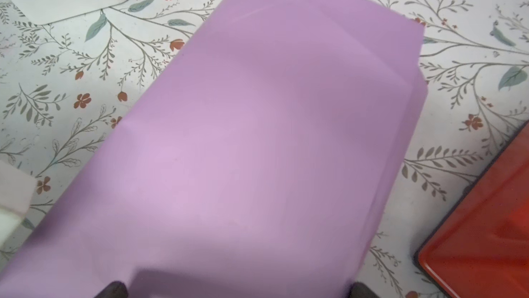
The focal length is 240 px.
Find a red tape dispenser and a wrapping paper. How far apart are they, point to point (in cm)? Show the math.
Red tape dispenser: at (501, 255), depth ≈ 11.3 cm
Wrapping paper: at (222, 206), depth ≈ 10.5 cm
Difference in the image plane ≈ 13.3 cm
Depth difference = 11.3 − 10.5 = 0.8 cm
Straight-line distance = √(difference in the image plane² + depth difference²) = √(13.3² + 0.8²) = 13.3 cm
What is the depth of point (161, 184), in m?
0.109
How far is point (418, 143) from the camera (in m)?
0.193
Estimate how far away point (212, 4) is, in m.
0.268
